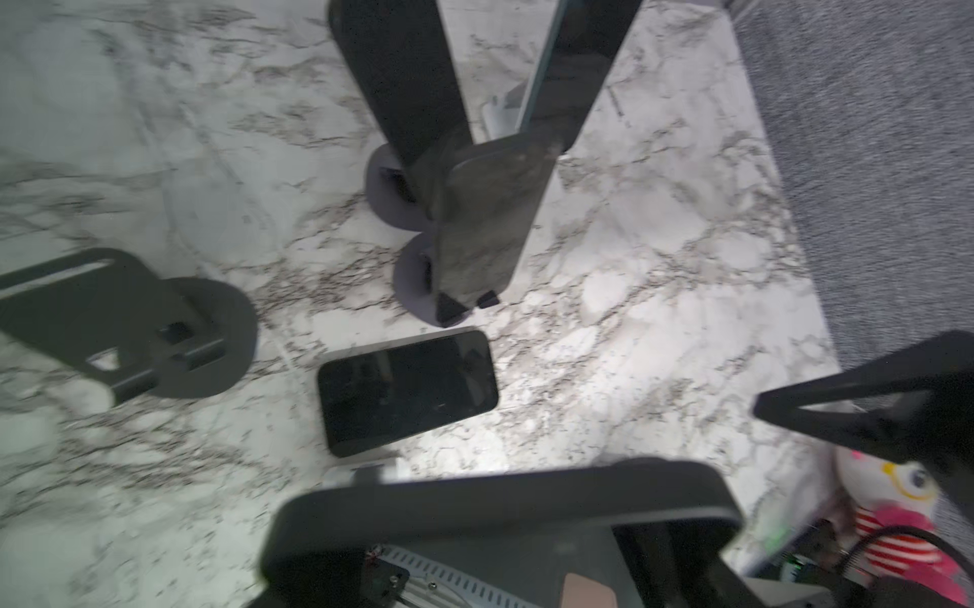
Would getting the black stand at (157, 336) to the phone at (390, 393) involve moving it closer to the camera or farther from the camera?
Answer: Farther.
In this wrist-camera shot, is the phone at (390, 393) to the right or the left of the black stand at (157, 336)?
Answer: Right.
